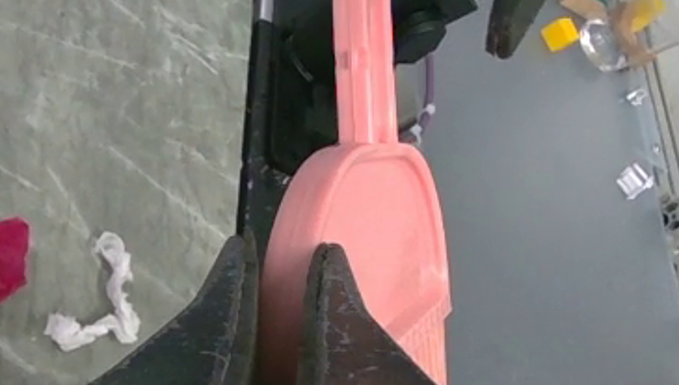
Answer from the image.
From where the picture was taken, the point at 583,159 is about 78.7 cm away.
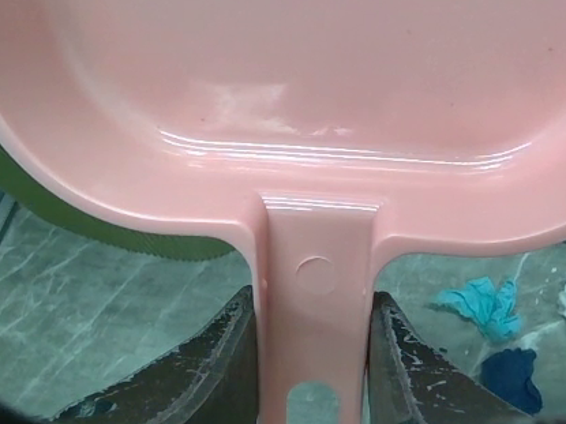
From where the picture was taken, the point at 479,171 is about 13.1 cm away.
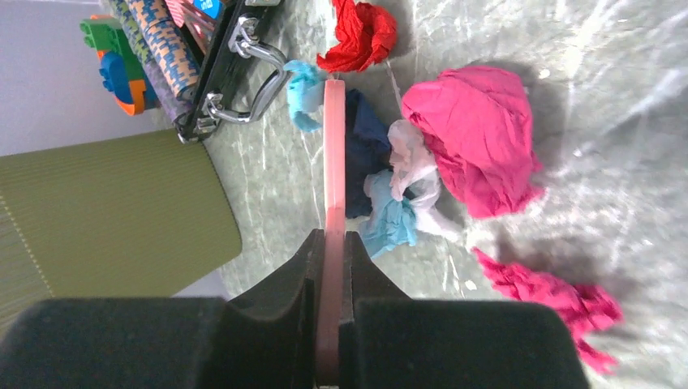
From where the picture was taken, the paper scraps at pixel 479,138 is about 14.4 cm away.
